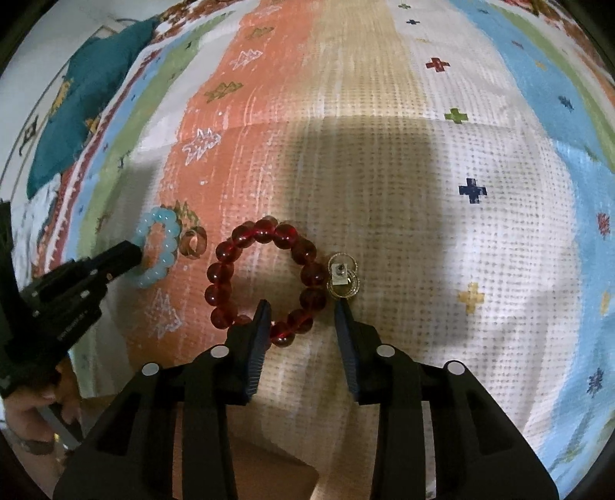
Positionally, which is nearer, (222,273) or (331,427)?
(331,427)

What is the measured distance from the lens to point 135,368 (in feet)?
0.459

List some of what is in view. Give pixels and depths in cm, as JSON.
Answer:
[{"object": "striped mat", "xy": [384, 184], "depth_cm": 11.9}, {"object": "small card", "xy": [341, 279], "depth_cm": 11.5}]

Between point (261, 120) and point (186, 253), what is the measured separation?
0.110 meters

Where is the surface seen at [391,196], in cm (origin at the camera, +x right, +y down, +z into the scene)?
(4.5, -2.9, 11.6)

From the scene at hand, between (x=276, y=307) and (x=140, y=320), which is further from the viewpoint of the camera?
(x=140, y=320)

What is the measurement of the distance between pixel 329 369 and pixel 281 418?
0.136 ft

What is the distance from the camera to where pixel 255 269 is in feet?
0.426

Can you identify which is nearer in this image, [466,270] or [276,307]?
[466,270]

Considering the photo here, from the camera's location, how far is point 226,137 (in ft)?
0.528

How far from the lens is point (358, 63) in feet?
0.475

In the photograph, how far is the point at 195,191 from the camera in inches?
6.19

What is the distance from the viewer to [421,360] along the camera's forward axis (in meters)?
0.096

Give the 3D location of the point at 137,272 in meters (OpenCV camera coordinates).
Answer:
(-0.141, 0.017, 0.159)

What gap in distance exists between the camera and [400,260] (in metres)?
0.109

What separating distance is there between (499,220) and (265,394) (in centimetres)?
15.9

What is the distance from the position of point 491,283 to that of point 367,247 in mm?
70

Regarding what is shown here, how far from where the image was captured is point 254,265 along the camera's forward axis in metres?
0.131
